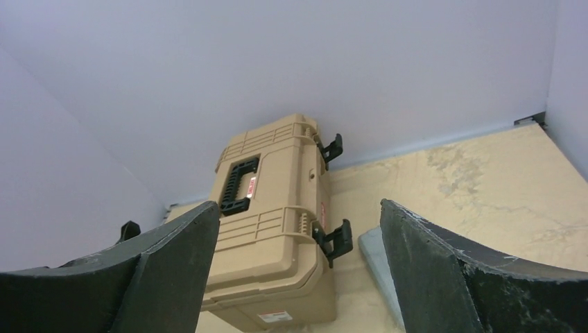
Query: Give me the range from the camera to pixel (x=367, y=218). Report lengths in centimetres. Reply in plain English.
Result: Pixel (x=367, y=218) is at a depth of 68.4 centimetres.
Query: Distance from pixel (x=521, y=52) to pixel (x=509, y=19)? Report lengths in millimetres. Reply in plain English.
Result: The Euclidean distance from pixel (x=509, y=19) to pixel (x=521, y=52) measures 80 millimetres.
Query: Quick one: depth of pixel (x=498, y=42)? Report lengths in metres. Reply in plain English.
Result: Looking through the camera, pixel (x=498, y=42) is about 0.603 metres away.
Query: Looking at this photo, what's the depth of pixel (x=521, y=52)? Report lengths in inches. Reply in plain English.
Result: Seen from the camera, pixel (x=521, y=52) lies at a depth of 24.0 inches.
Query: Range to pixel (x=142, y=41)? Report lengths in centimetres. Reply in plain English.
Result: The distance from the camera to pixel (x=142, y=41) is 69.3 centimetres.
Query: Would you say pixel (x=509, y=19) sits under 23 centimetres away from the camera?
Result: Nope
